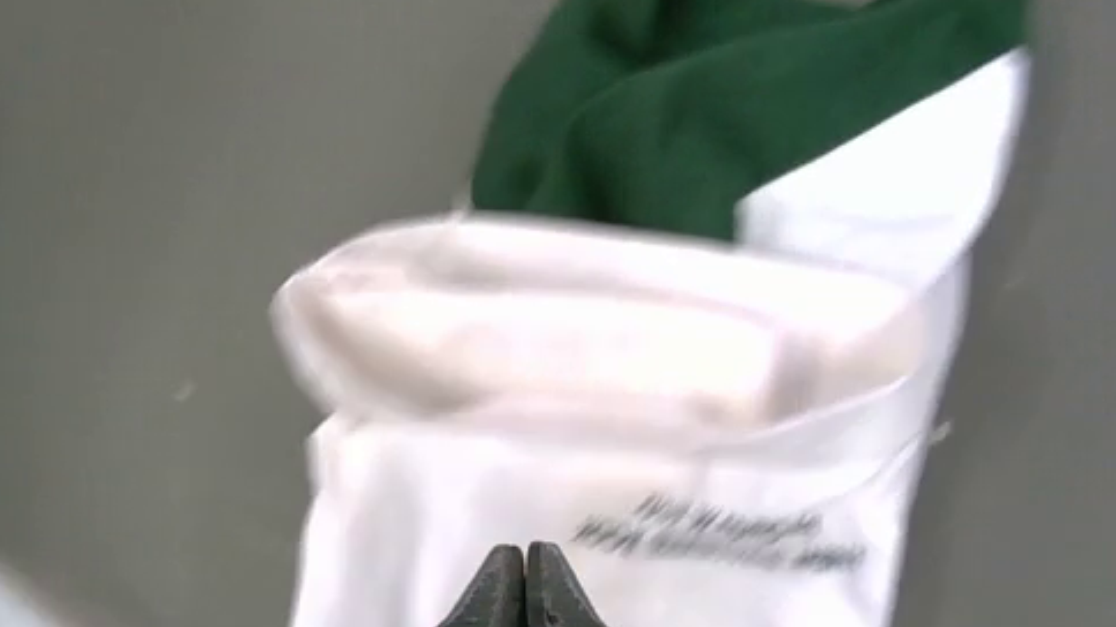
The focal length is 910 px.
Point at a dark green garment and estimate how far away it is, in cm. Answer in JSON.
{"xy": [674, 86], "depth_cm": 26.4}
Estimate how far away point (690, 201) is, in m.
0.267
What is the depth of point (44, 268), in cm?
37.5
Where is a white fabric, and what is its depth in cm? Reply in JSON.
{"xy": [695, 413], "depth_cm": 26.8}
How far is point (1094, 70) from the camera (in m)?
0.271
